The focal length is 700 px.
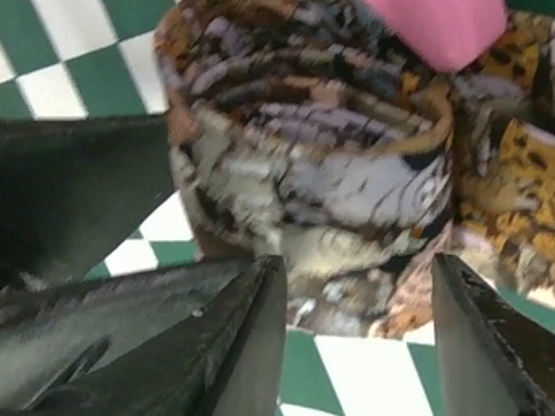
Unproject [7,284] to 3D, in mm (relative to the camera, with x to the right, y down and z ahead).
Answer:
(-80, 23, 221)

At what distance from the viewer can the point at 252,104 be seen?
143 millimetres

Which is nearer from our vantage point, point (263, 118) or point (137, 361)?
point (137, 361)

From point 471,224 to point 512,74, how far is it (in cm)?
3.9

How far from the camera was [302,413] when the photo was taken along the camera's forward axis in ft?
0.886

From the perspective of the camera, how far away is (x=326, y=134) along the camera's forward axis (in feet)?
0.448

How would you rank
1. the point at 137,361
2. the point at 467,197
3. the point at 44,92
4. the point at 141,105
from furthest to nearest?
the point at 44,92 > the point at 141,105 > the point at 467,197 > the point at 137,361

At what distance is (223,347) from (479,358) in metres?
0.034

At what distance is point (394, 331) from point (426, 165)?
4.8cm

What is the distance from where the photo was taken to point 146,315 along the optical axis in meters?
0.149

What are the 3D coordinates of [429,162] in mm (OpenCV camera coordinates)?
(31, -9, 137)

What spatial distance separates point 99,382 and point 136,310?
0.208 feet

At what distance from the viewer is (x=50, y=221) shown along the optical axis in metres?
0.211

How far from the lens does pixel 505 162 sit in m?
0.148

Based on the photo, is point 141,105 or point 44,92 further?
point 44,92

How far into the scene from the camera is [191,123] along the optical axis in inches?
5.72

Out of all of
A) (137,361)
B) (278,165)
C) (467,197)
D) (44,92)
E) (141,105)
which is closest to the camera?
(137,361)

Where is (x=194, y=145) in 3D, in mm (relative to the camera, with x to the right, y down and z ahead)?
(-17, -13, 147)

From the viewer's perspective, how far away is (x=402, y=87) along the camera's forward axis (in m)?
0.150

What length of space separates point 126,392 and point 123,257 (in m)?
0.226

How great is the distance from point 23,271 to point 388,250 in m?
0.125

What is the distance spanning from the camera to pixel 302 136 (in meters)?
0.136
